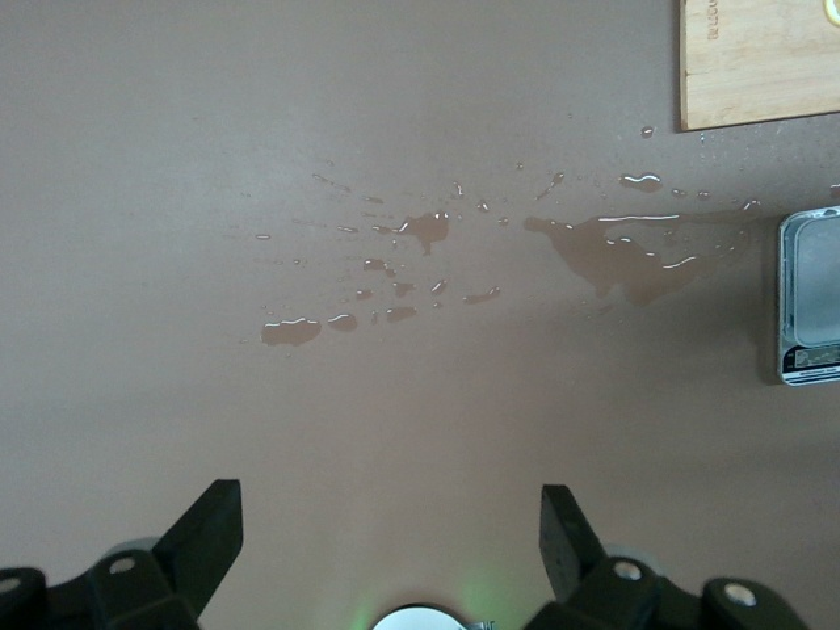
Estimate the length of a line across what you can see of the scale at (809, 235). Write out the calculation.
Actual span ~ 20.3 cm
Opposite edges: (809, 210), (809, 383)
Span in pixels = 383 - 210 = 173 px
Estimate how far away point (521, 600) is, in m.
0.697
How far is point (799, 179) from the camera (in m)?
0.559
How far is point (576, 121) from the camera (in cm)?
54.8
